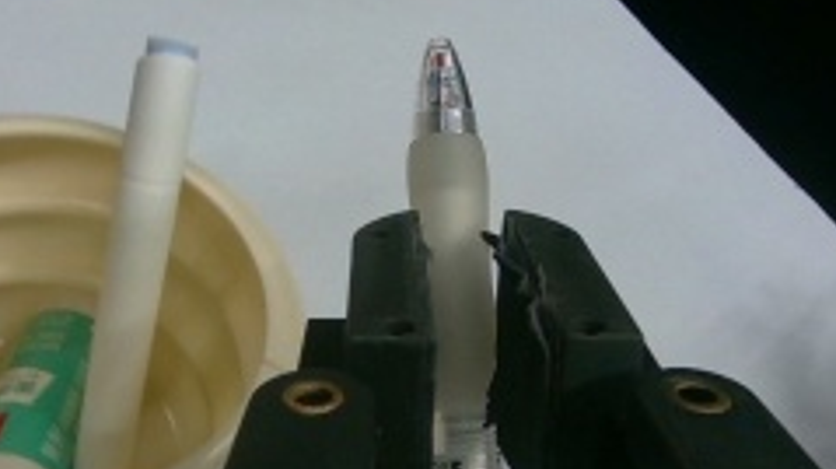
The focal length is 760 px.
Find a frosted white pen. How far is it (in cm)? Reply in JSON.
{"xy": [162, 92], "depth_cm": 14.8}
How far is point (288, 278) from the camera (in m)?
0.16
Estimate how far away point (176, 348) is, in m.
0.21
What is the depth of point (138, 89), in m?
0.15
